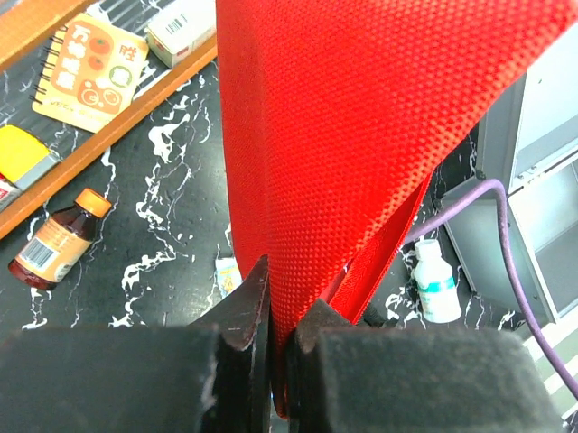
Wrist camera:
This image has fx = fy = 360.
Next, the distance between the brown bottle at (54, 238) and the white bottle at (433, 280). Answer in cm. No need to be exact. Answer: About 41 cm.
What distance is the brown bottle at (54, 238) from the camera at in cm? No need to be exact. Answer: About 32 cm.
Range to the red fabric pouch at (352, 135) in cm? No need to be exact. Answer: About 7 cm.
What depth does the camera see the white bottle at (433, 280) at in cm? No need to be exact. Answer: About 43 cm.
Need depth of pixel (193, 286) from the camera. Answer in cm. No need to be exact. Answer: About 39 cm.
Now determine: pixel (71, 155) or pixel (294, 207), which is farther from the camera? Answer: Pixel (71, 155).
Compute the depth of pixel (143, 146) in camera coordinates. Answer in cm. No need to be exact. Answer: About 37 cm.
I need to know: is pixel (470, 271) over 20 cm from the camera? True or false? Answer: True.
